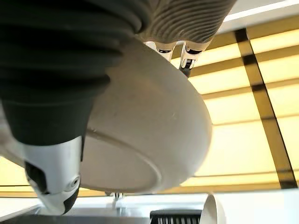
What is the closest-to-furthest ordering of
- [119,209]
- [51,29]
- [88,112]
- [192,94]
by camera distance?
[51,29]
[88,112]
[192,94]
[119,209]

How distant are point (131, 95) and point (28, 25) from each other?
4.6cm

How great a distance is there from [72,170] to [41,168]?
0.045 ft

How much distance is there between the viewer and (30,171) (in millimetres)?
66

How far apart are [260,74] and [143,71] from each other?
0.845 m

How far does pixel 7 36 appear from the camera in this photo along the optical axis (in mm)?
41

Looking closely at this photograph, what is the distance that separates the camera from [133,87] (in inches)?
2.91

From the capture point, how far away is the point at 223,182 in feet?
1.916

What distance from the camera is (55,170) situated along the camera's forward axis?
68 millimetres

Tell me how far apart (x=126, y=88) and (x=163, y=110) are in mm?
25

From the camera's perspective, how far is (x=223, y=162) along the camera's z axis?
602mm

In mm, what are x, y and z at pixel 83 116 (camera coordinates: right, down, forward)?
(-25, -1, 62)

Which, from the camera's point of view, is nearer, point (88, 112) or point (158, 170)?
point (88, 112)

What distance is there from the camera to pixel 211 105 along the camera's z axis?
70.0 centimetres

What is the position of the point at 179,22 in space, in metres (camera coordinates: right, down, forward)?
(0.018, -0.048, 0.074)

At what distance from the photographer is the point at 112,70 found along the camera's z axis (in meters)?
0.071

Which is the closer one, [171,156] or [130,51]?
[130,51]

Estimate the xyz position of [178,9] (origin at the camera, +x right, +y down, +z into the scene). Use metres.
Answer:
(0.015, -0.047, 0.064)

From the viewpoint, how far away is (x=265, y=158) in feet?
1.867

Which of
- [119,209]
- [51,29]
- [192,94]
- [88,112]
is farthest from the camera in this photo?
[119,209]

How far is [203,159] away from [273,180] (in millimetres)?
618

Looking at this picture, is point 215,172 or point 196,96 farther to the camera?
point 215,172

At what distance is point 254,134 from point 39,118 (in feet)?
2.443
